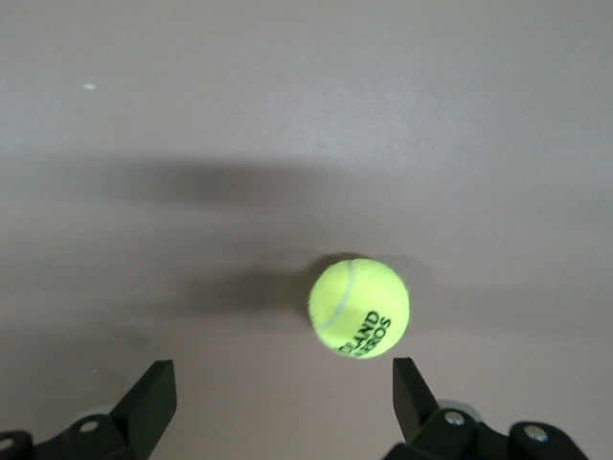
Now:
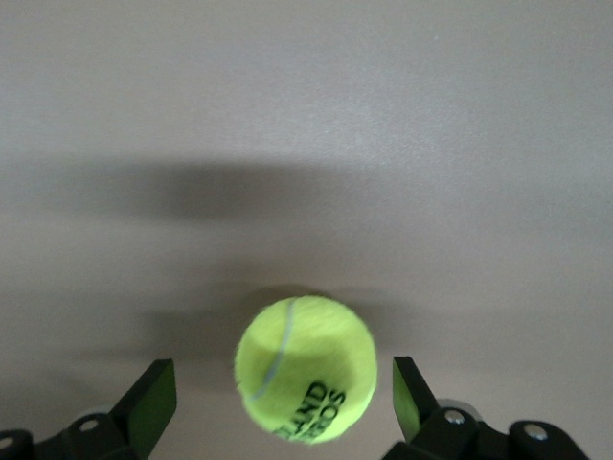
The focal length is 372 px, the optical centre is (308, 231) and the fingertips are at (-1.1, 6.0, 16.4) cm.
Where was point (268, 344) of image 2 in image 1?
[337, 289]
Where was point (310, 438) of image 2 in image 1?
[365, 352]
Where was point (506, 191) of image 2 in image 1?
[507, 184]
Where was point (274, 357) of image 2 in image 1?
[342, 297]
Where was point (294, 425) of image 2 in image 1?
[356, 342]
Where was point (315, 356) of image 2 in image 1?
[371, 296]
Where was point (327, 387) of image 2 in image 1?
[379, 315]
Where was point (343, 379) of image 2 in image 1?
[389, 312]
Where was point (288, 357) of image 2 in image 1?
[352, 297]
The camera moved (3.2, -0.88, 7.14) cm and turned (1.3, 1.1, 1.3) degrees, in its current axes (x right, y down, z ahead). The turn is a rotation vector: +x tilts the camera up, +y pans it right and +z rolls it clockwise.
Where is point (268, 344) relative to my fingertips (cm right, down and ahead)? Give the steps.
Same point in image 1: (337, 289)
Lens distortion: small
With the camera's turn undone = (337, 289) rotated by (-1.3, -1.1, -1.3) degrees = (331, 297)
Shift in x = 331 - 268 = 63 px
Pixels from centre = 331 - 308 = 23 px
Depth = (focal length * move right - pixels from centre * move ahead) / shift = (372 * 3.2 - 23 * 7.14) / 63 = (1190.4 - 164.22) / 63 = 1026.18 / 63 = 16.3 cm
Right of the camera = (x - centre x) * depth / focal length = (268 - 308) * 16.3 / 372 = -1.8 cm
Down from the camera = (y - centre y) * depth / focal length = (344 - 231) * 16.3 / 372 = 5.0 cm
Offset = (right, down, depth) - fingertips = (-1.8, 5.0, 16.3) - (-1.1, 6.0, 16.4) = (-0.7, -1.0, -0.1) cm
Would the fingertips close on that exact spot? maybe
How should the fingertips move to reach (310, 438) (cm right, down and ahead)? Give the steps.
Same point in image 1: (365, 352)
Lens distortion: small
With the camera's turn undone = (365, 352) rotated by (-1.3, -1.1, -1.3) degrees = (361, 360)
Shift in y = 360 - 438 = -78 px
Pixels from centre = 360 - 231 = 129 px
Depth = (focal length * move down - pixels from centre * move ahead) / shift = (372 * (-0.88) - 129 * 7.14) / (-78) = (-327.36 - 921.06) / (-78) = -1248.42 / (-78) = 16.0 cm
Right of the camera = (x - centre x) * depth / focal length = (310 - 308) * 16.0 / 372 = 0.1 cm
Down from the camera = (y - centre y) * depth / focal length = (438 - 231) * 16.0 / 372 = 8.9 cm
Offset = (right, down, depth) - fingertips = (0.1, 8.9, 16.0) - (-1.1, 6.0, 16.4) = (1.2, 2.9, -0.4) cm
Would the fingertips close on that exact spot? no
